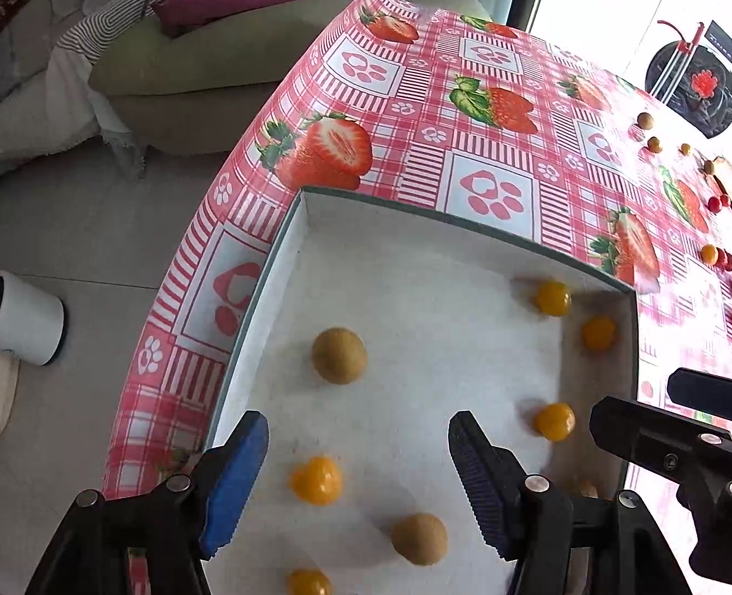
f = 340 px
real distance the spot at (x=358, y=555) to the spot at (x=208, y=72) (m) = 0.840
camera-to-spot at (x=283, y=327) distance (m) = 0.176
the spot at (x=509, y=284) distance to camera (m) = 0.189
